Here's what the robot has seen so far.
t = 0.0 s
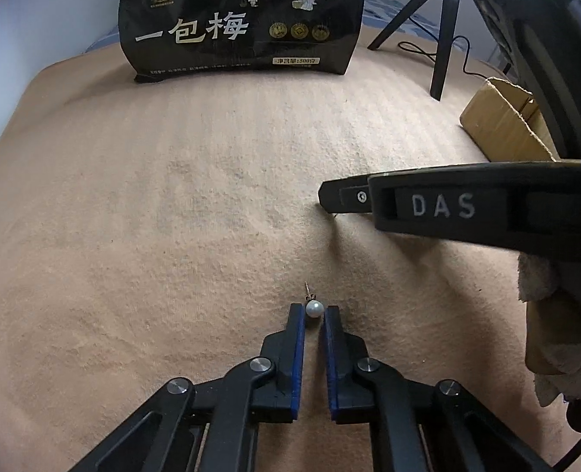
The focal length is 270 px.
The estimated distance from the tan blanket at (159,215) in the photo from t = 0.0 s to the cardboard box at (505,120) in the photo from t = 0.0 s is 275 mm.
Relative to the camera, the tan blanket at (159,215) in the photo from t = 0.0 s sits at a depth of 141 mm.
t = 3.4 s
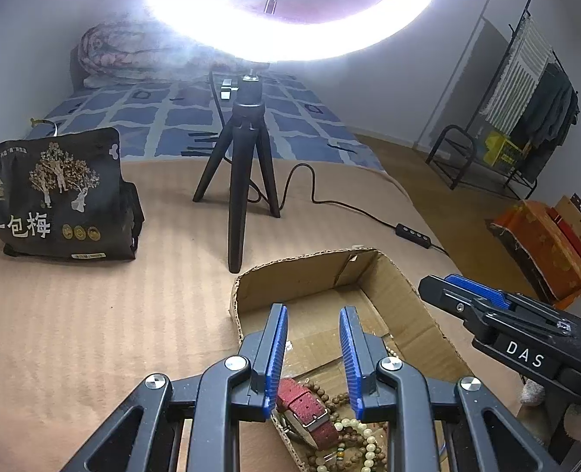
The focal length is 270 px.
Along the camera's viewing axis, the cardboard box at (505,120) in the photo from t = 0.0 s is 157 mm out.
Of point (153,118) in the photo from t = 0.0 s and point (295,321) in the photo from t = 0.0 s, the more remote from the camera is point (153,118) in the photo from t = 0.0 s.
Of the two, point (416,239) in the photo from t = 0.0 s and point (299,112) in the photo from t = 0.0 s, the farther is point (299,112) in the photo from t = 0.0 s.
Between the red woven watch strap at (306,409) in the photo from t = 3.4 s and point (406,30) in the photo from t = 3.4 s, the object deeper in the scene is point (406,30) in the photo from t = 3.4 s.
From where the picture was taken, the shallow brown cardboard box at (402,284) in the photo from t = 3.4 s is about 257 mm away.
